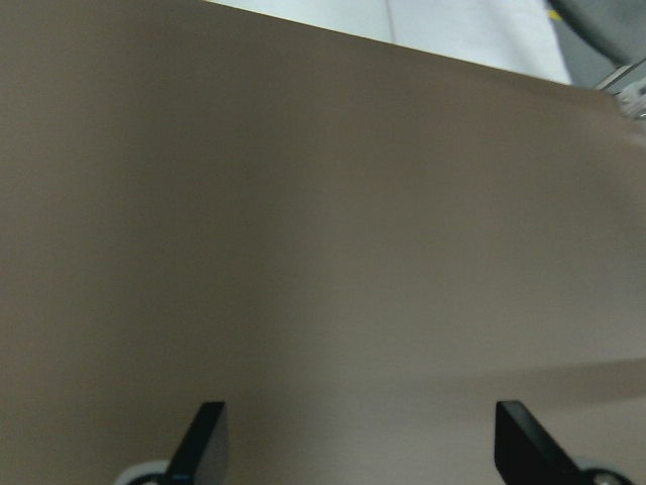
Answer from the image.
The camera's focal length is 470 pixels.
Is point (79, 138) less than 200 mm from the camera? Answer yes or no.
No.

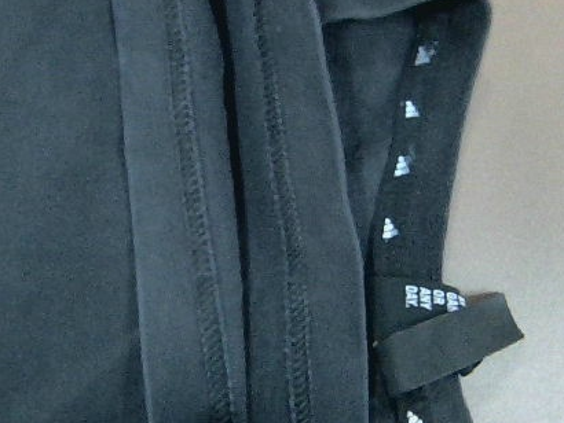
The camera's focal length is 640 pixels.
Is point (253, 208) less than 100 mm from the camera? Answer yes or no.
No.

